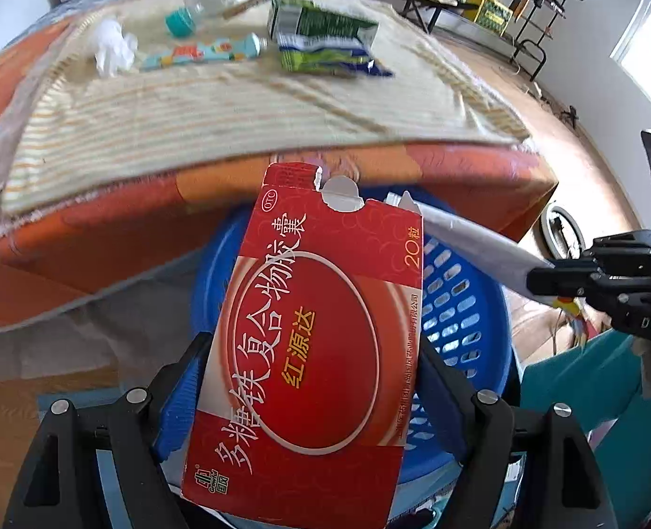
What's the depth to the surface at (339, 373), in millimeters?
93 millimeters, roughly.
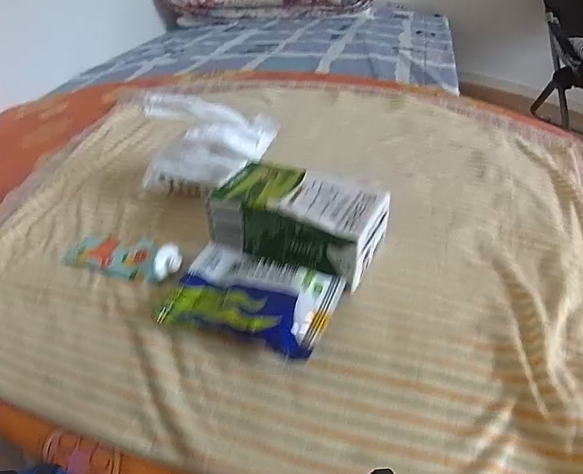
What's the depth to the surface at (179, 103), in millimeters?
319 millimeters, roughly.
